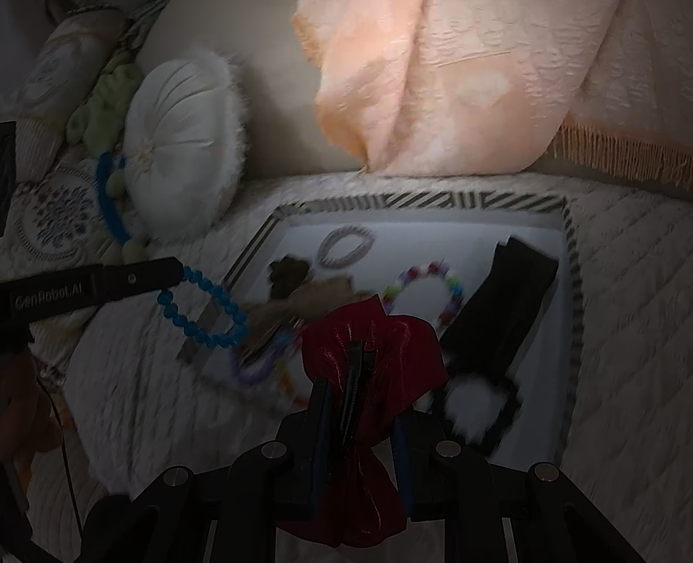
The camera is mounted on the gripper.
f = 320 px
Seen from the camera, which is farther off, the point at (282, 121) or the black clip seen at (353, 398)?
point at (282, 121)

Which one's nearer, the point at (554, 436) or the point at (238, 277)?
point at (554, 436)

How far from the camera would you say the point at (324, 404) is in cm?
9.9

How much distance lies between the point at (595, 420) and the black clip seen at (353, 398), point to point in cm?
16.6

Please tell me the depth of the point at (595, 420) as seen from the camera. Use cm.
14.4

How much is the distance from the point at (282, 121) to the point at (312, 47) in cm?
16.1

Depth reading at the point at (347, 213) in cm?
35.9

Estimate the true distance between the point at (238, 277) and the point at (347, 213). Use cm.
14.1

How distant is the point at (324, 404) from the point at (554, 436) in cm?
15.2

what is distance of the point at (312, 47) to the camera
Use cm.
36.9

